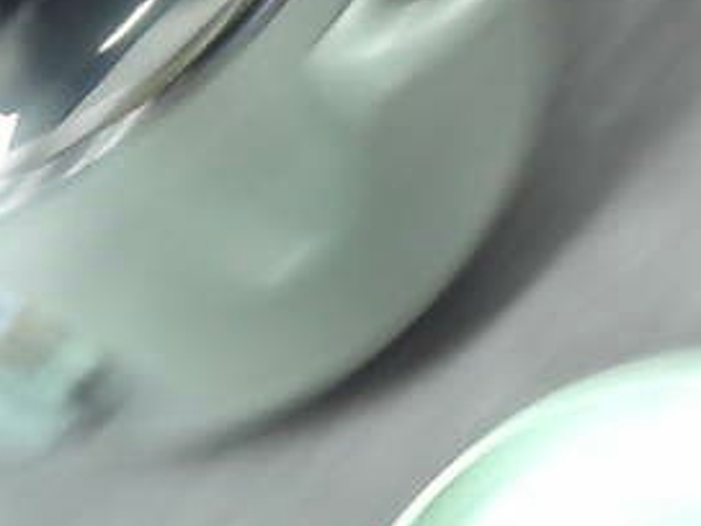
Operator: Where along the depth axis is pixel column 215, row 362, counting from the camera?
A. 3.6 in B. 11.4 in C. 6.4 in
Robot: B
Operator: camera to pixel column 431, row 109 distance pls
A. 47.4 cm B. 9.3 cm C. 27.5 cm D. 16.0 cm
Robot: C
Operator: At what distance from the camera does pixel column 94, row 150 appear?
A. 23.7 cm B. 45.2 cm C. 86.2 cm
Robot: A
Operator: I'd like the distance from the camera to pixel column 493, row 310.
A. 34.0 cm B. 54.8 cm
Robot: A
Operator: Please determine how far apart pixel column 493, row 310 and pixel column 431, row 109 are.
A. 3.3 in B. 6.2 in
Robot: A
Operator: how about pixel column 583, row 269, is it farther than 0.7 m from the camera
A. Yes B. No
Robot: B
